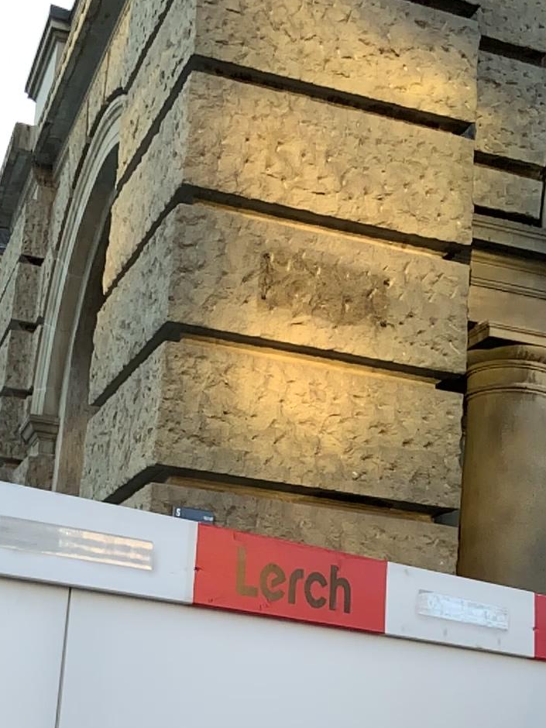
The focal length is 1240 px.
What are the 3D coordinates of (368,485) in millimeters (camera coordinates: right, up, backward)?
(334, -426, -4332)

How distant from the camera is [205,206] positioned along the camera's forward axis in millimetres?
4492

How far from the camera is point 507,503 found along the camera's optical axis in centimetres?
491

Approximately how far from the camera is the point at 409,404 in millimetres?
4486

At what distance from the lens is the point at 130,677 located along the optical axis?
204 cm

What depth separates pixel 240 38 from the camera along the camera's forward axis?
15.3 feet

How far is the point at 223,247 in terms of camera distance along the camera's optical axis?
443 centimetres

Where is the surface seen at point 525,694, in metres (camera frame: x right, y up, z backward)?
(0.57, -0.74, -2.76)

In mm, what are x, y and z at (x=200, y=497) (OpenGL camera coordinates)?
(-245, -447, -4130)

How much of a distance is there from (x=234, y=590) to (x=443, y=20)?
3.38 metres

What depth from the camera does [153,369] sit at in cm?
427

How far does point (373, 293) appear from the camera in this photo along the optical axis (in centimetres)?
455

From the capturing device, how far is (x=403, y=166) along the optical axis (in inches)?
187
